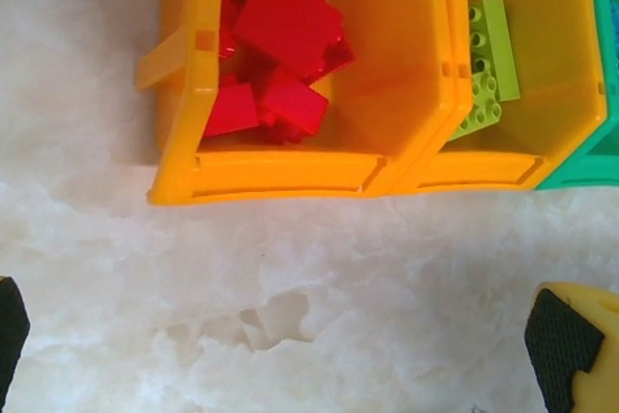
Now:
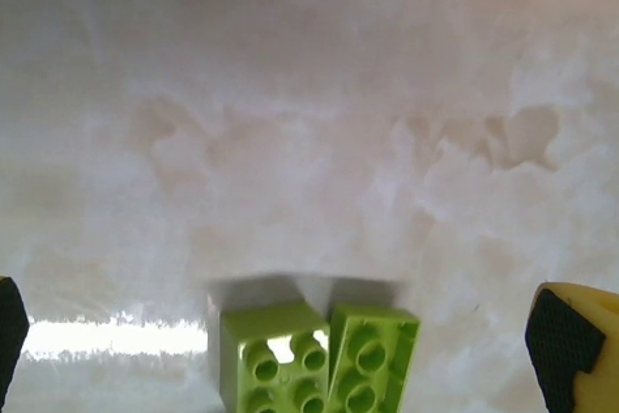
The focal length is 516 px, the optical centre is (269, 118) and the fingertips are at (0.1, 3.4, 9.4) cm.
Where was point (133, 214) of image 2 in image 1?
out of view
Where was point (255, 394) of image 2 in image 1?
out of view
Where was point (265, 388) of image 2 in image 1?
out of view
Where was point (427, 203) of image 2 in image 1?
[195, 395]
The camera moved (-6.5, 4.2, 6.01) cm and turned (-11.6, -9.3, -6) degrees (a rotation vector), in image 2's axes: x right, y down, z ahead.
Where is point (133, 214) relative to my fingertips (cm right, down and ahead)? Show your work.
In image 1: out of view, so can't triangulate
Depth ≈ 15.9 cm
Right of the camera = (x - centre x) * depth / focal length = (133 - 269) * 15.9 / 516 = -4.2 cm
Down from the camera = (y - centre y) * depth / focal length = (214 - 118) * 15.9 / 516 = 3.0 cm
From the fingertips = (right, down, depth) - fingertips = (-4.2, 3.0, 15.9) - (0.1, 3.4, 9.4) = (-4.3, -0.4, 6.5) cm
If I closed now, would that point be between the fingertips? no
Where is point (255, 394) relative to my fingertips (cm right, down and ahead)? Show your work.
In image 1: out of view, so can't triangulate
Depth ≈ 15.9 cm
Right of the camera = (x - centre x) * depth / focal length = (255 - 269) * 15.9 / 516 = -0.4 cm
Down from the camera = (y - centre y) * depth / focal length = (394 - 118) * 15.9 / 516 = 8.5 cm
From the fingertips = (right, down, depth) - fingertips = (-0.4, 8.5, 15.9) - (0.1, 3.4, 9.4) = (-0.5, 5.1, 6.5) cm
If I closed now, would that point be between the fingertips? no
